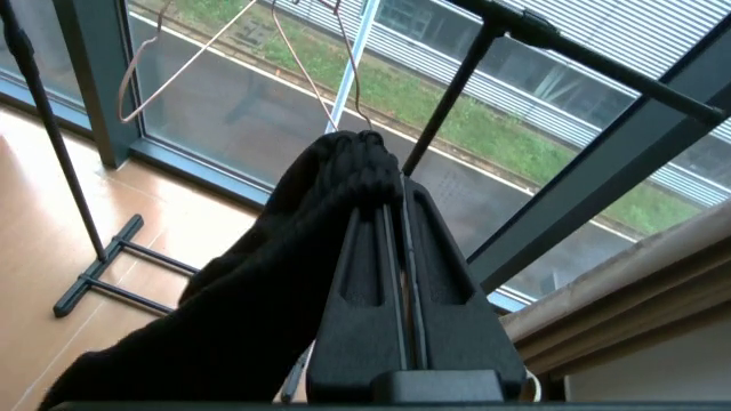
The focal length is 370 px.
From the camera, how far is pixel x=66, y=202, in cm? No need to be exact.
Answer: 126 centimetres
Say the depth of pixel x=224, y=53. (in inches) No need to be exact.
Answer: 52 inches
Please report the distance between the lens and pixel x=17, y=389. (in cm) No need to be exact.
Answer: 99 centimetres
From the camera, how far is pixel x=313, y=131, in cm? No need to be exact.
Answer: 149 centimetres
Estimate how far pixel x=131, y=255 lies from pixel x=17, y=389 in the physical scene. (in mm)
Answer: 441 millimetres
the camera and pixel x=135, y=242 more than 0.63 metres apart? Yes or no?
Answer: Yes
